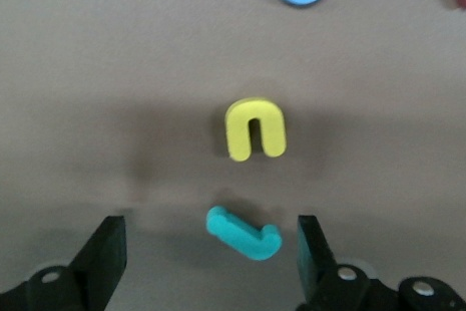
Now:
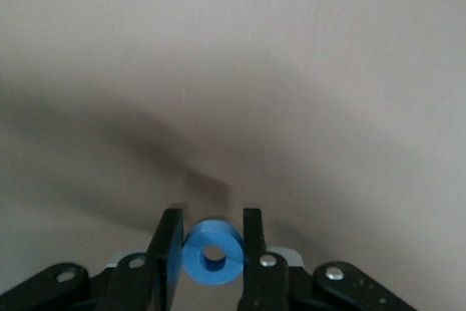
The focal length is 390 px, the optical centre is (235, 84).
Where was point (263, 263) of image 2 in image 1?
on the gripper
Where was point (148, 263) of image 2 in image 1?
on the gripper
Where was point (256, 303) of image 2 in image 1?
on the gripper
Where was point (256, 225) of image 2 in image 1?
on the gripper
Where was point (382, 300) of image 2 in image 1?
on the gripper
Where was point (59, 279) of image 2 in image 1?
on the gripper
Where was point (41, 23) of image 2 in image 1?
out of view
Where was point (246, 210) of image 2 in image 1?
on the gripper
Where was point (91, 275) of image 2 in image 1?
on the gripper
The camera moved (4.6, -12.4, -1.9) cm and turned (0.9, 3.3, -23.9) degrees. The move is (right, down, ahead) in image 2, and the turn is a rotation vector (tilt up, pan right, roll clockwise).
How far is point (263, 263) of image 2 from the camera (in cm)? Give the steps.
In image 1: it moves with the camera, so can't triangulate
Depth by eye ≈ 11.6 cm
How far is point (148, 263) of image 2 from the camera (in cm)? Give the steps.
In image 1: it moves with the camera, so can't triangulate
Depth by eye ≈ 11.6 cm
